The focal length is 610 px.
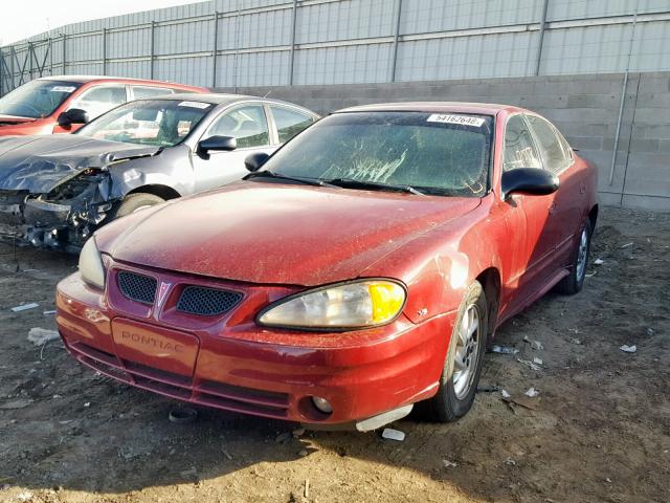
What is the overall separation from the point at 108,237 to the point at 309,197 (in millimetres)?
1004

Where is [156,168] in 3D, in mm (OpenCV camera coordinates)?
(-1522, -710, 5203)

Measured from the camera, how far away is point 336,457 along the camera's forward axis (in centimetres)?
259

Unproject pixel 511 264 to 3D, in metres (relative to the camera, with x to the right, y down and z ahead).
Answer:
(0.99, 0.07, 3.42)

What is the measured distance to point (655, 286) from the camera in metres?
5.62

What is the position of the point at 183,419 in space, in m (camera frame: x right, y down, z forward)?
(-0.70, 0.78, 2.82)

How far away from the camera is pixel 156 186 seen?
525 centimetres

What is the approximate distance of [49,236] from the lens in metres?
4.88

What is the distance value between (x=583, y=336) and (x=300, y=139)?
2427 mm

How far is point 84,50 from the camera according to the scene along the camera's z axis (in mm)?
23594

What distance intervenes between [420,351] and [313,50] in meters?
13.1

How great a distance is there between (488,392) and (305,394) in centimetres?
147

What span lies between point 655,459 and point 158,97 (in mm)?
5412

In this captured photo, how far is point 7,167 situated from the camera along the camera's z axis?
5.10 m

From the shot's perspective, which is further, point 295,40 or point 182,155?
point 295,40

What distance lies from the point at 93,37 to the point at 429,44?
51.9ft

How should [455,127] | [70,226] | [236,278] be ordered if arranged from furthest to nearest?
[70,226] → [455,127] → [236,278]

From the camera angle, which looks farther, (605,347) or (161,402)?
(605,347)

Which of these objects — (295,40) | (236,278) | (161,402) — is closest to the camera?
(236,278)

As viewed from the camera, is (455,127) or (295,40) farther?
(295,40)

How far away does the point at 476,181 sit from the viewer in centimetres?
336

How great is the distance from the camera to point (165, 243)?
8.60 feet

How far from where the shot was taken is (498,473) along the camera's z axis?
254 cm
